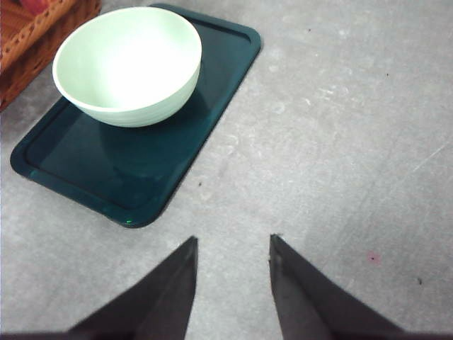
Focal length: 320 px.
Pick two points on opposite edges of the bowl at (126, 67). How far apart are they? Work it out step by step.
Actual size ~ 12.9 cm
Opposite edges: (52, 66), (199, 66)
Apparent size = 199 - 52 = 147 px
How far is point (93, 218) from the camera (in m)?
0.28
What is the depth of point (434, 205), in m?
0.28
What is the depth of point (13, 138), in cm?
32.6
